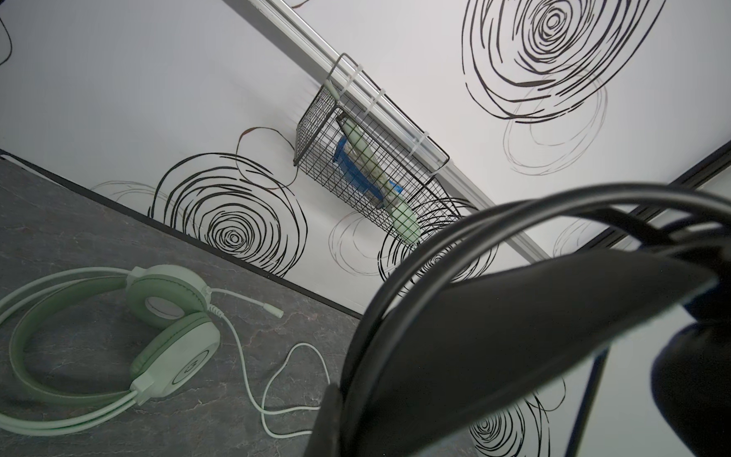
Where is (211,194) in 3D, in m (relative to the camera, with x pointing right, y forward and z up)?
(-0.313, 0.545, 0.063)

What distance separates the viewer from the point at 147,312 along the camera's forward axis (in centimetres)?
37.0

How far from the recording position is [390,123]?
19.08 inches

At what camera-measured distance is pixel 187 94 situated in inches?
17.71

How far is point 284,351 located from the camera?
518mm

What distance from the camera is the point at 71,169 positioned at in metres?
0.468

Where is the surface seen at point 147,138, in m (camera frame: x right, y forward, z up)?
(-0.385, 0.471, 0.147)

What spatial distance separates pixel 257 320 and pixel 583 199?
0.547 m

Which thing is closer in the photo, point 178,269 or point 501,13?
point 178,269

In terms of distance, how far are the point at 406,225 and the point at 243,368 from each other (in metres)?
0.342

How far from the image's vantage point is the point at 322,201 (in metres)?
0.599

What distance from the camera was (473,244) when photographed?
0.234 feet

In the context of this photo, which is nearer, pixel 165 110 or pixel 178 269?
pixel 178 269

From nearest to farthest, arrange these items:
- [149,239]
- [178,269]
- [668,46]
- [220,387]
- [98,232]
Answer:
[178,269], [220,387], [98,232], [149,239], [668,46]

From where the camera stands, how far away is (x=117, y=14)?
383mm

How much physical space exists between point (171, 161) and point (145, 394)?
372 millimetres

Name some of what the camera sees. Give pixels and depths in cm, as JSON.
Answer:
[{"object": "mint-green headphones", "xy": [171, 327], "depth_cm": 32.1}]

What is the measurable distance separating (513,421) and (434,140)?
704 millimetres
